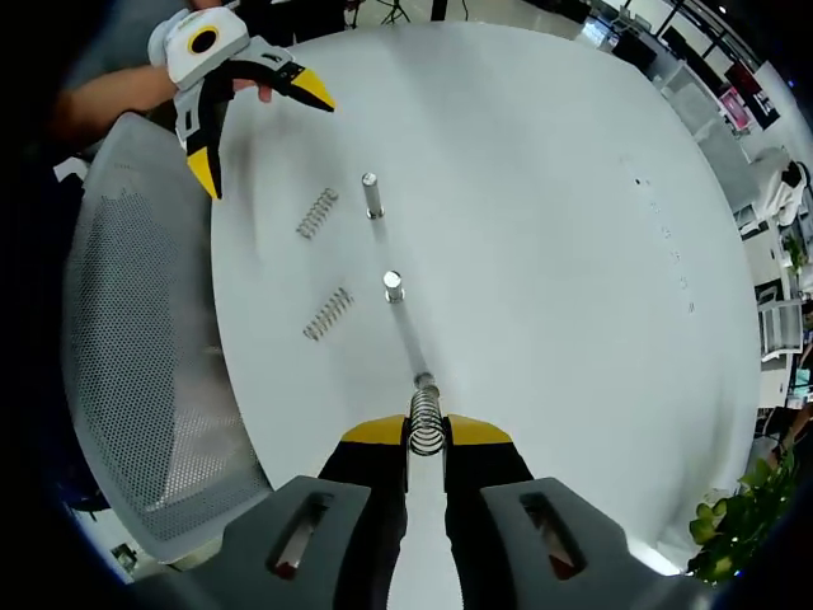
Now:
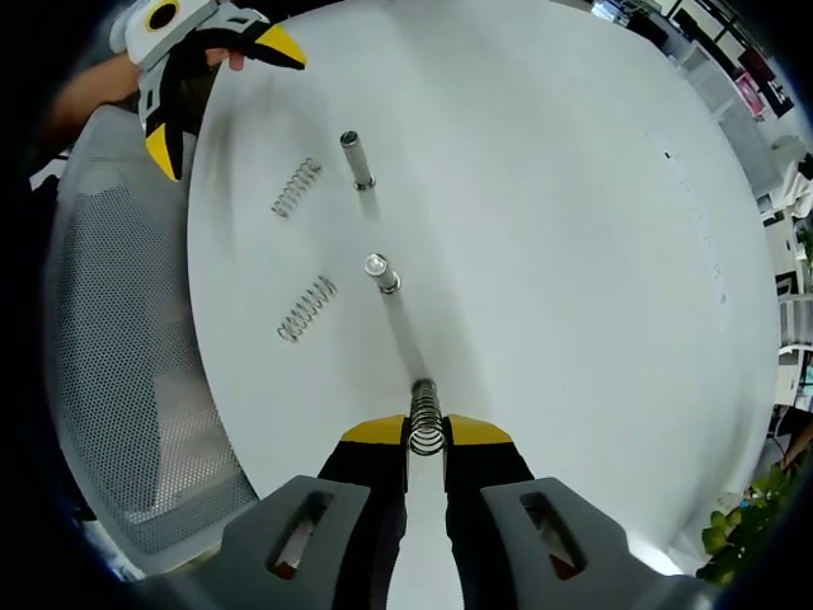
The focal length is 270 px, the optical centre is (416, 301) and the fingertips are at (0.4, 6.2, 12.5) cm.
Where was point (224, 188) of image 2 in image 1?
[246, 205]
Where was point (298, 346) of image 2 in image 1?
[319, 348]
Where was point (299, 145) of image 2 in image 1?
[317, 175]
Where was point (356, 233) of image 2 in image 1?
[369, 253]
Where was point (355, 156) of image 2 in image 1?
[371, 191]
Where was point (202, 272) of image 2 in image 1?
[228, 281]
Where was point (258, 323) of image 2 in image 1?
[282, 327]
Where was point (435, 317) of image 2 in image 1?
[435, 328]
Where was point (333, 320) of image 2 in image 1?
[349, 328]
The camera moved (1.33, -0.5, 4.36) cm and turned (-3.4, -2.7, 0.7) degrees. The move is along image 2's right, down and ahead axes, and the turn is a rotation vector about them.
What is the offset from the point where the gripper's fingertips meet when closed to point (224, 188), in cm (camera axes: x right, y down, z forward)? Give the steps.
Same point in image 1: (246, 205)
Lens distortion: too large to triangulate
Depth by eye ≈ 19.7 cm
Right of the camera ≈ -18.9 cm
Down from the camera ≈ -11.1 cm
Offset = (right, down, depth) - fingertips = (-18.9, -11.1, 19.7) - (0.4, 6.2, 12.5) = (-19.3, -17.3, 7.2) cm
If I closed now, would that point be between the fingertips? no
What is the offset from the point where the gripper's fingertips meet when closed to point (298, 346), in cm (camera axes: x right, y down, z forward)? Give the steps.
Same point in image 1: (319, 348)
Lens distortion: too large to triangulate
Depth by eye ≈ 18.1 cm
Right of the camera ≈ -8.6 cm
Down from the camera ≈ 3.3 cm
Offset = (right, down, depth) - fingertips = (-8.6, 3.3, 18.1) - (0.4, 6.2, 12.5) = (-9.0, -2.9, 5.6) cm
If I closed now, would that point be between the fingertips? no
